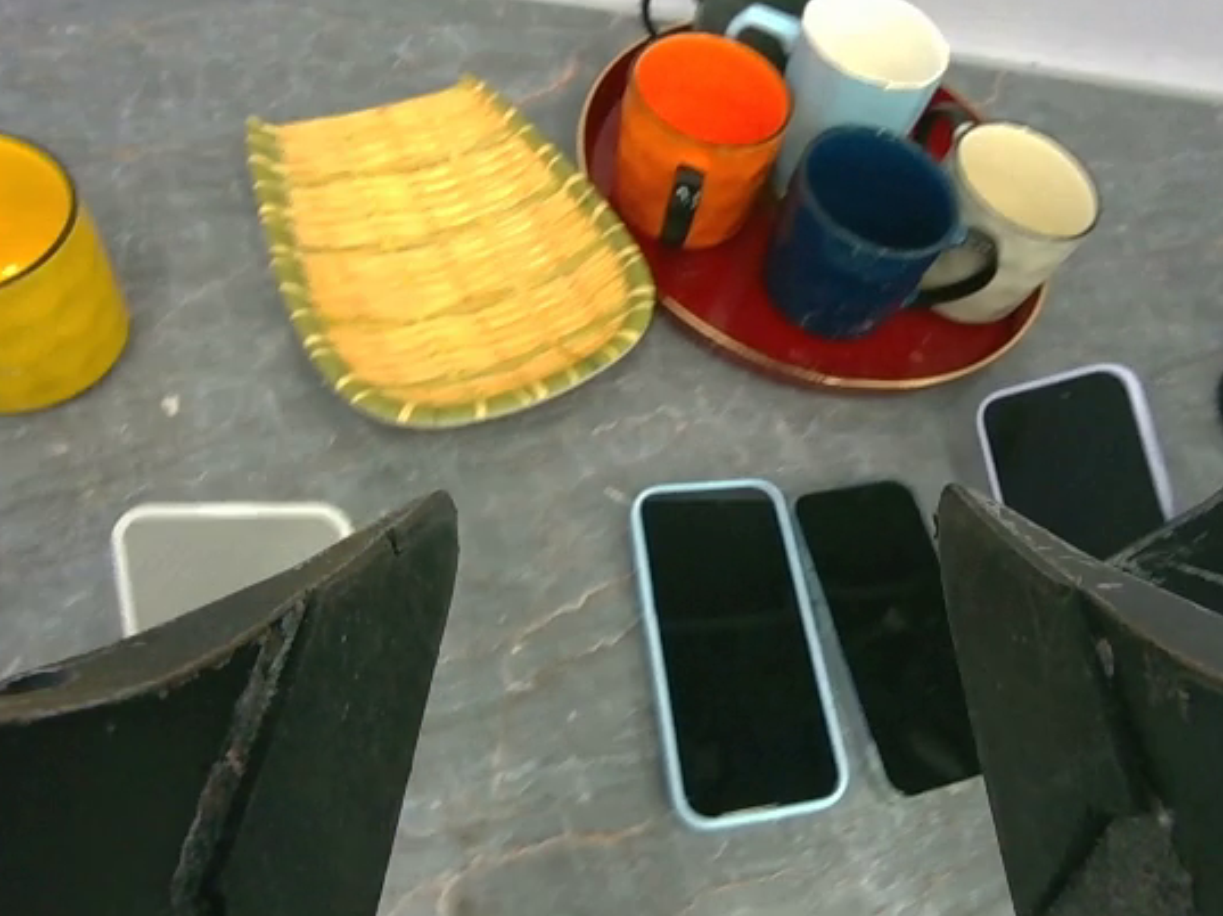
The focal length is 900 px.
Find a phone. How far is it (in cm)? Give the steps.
Location: (743, 689)
Opposite edges: (711, 485), (764, 820)
Apparent size = sqrt((764 - 711)^2 + (820 - 485)^2) = 339 px
Actual size ≈ 14.8 cm
Depth = focal length * actual size / apparent size = 900 * 14.8 / 339 = 39.3 cm
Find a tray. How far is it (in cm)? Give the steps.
Location: (458, 279)
Opposite edges: (282, 289), (613, 214)
Apparent size = sqrt((613 - 282)^2 + (289 - 214)^2) = 339 px
Actual size ≈ 16.6 cm
Depth = focal length * actual size / apparent size = 900 * 16.6 / 339 = 44.1 cm
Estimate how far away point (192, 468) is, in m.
0.387
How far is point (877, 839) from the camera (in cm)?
37.5
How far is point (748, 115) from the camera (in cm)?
46.3
